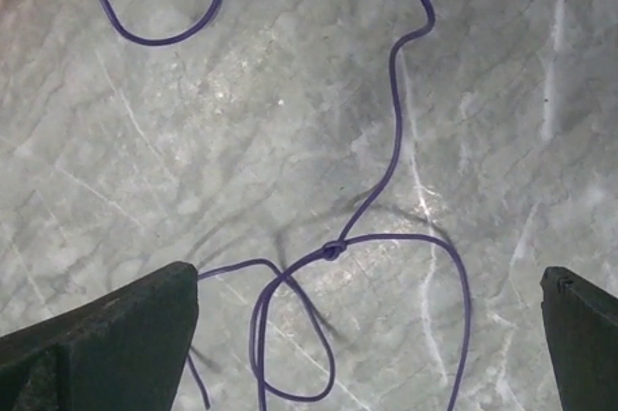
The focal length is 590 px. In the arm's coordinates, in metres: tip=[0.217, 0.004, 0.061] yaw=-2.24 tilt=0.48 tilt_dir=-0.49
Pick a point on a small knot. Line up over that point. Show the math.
Small knot: at (337, 246)
Going straight down, the gripper lands at: (389, 191)
Gap right in the image ≈ -0.018 m
Gap up in the image ≈ -0.022 m
Image right, in the arm's axes = (cos(yaw), sin(yaw)) = (cos(-2.24), sin(-2.24)) = (-0.620, -0.784)
Image up, in the arm's axes = (-sin(yaw), cos(yaw)) = (0.784, -0.620)
Move = gap right · image right + gap up · image up = -0.018 · (-0.620, -0.784) + (-0.022) · (0.784, -0.620) = (-0.006, 0.028) m
Goal = tip + move = (0.217, 0.004) + (-0.006, 0.028) = (0.211, 0.032) m
Length of the move = √((-0.006)² + 0.028²) = 0.029 m
Lined up before moving (within 0.02 m)? 0.029 ≥ 0.02, so no
